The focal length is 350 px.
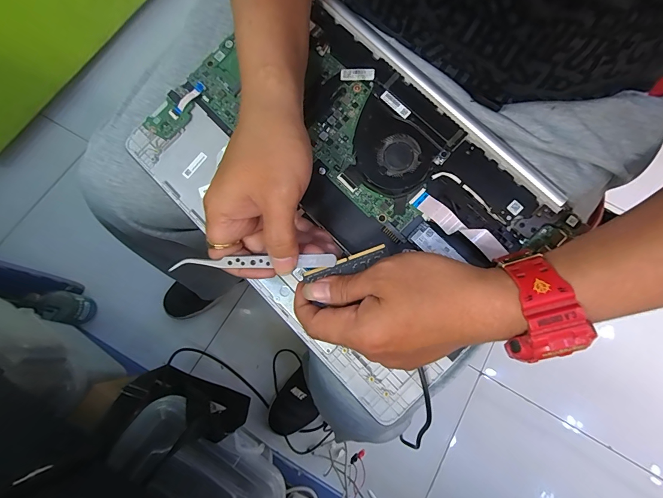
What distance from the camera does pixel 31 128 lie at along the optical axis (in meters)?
0.893

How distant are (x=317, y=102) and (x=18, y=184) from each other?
99.3cm

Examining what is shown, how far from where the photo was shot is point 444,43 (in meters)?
0.282

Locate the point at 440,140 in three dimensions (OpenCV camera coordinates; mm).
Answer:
(94, -93, 296)

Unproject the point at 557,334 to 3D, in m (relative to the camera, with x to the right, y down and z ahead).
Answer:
(0.127, 0.048, 0.193)

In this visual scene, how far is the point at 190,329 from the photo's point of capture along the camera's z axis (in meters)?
0.857

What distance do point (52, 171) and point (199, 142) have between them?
0.870 metres

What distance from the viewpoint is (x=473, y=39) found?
10.32 inches

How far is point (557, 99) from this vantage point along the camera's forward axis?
0.289 metres

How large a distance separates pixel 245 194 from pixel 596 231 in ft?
0.732

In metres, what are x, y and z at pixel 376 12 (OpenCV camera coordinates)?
(0.038, -0.204, 0.298)

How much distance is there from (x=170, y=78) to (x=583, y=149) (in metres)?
0.383

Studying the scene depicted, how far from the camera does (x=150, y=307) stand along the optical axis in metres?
0.895

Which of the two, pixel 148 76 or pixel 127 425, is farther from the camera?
pixel 127 425

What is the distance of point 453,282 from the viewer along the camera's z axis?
0.692ft

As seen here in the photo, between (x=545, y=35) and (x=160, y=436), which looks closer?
(x=545, y=35)

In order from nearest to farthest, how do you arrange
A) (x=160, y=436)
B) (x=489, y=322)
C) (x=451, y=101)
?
(x=489, y=322) → (x=451, y=101) → (x=160, y=436)

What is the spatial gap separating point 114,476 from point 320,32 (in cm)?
58.6

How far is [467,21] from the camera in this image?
0.843 feet

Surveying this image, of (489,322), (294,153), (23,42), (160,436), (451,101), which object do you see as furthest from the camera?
(23,42)

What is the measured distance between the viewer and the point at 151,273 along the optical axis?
0.976 metres

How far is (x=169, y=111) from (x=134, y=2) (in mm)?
987

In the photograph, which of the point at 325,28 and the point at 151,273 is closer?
the point at 325,28
